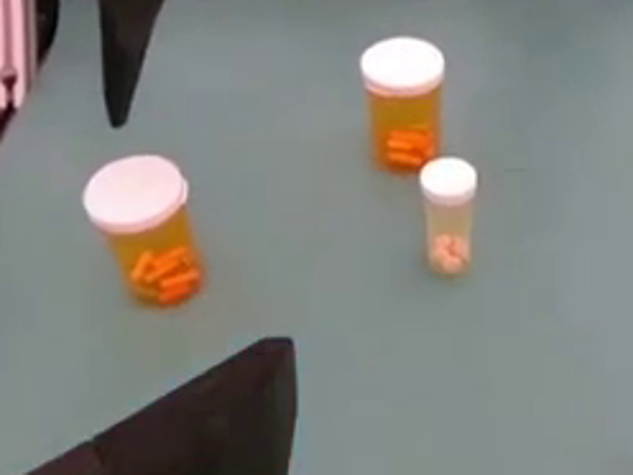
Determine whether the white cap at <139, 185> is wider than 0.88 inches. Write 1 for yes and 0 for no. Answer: 1
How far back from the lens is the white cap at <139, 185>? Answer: 15.1 inches.
